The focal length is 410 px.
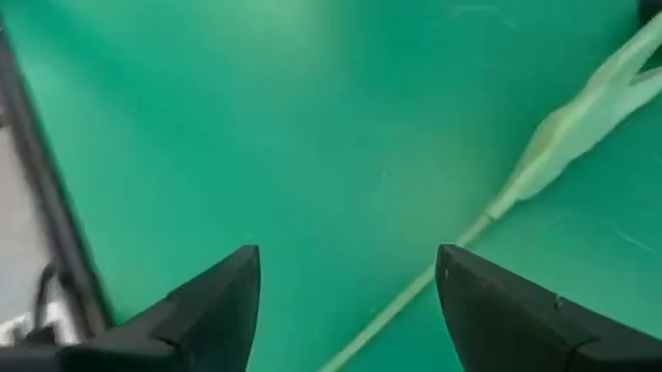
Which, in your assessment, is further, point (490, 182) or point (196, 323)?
point (490, 182)

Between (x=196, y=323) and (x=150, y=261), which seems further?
(x=150, y=261)

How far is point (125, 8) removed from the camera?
27.3cm

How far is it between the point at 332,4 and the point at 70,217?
0.200 metres

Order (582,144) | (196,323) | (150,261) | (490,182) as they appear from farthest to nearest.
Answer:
(150,261)
(490,182)
(582,144)
(196,323)

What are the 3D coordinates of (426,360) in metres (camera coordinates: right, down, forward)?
(0.040, 0.074, 0.171)

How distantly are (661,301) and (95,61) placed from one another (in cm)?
33.0

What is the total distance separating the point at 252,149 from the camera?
0.219 meters

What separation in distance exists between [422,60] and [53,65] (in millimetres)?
251

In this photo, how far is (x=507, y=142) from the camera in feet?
0.621

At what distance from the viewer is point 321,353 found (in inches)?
7.09

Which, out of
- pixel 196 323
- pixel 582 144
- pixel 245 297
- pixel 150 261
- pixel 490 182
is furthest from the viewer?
pixel 150 261

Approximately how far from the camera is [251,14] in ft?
0.807

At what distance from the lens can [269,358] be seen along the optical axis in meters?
0.185

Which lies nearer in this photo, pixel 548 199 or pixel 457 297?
pixel 457 297

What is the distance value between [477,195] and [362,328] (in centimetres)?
7.9

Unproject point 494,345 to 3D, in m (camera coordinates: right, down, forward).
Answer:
(0.033, 0.032, 0.082)

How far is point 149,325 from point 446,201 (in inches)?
5.94

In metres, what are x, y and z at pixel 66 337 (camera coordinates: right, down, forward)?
(-0.141, 0.081, 0.206)

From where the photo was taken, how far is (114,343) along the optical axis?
0.055 meters

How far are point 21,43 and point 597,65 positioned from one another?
0.368m

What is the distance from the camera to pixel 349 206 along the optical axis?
198 mm

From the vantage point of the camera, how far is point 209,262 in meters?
0.206
